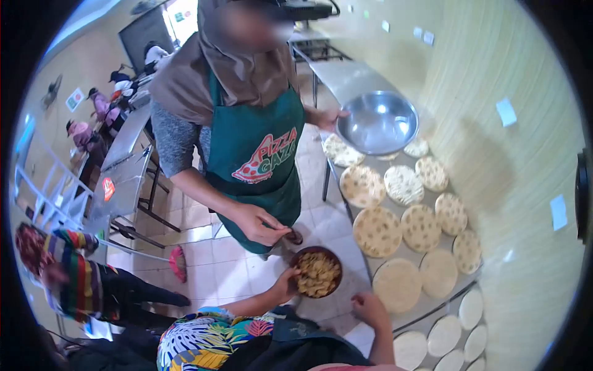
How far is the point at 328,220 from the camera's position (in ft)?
4.901

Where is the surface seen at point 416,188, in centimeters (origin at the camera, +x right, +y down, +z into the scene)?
(52.0, -3.1, 73.3)

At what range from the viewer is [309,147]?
1.869 meters

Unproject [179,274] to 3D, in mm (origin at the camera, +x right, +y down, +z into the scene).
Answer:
(-1024, 675, 1275)

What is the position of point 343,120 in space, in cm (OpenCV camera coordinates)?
(13.8, -23.9, 56.7)

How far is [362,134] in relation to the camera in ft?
1.906

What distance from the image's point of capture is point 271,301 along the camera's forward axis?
1.364 feet

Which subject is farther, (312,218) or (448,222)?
(312,218)

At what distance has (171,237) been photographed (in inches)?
56.85

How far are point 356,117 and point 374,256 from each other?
0.481 metres

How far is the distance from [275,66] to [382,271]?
70.3 centimetres

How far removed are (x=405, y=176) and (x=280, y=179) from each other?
0.570 m

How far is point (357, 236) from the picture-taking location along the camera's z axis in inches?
26.08

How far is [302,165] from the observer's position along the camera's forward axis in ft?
5.822

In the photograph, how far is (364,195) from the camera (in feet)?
2.403

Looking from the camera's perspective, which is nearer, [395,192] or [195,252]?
[395,192]

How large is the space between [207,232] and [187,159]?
123.3cm

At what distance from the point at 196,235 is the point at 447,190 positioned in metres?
1.837

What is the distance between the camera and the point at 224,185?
50.6 cm

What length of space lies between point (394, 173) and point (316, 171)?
1001 millimetres
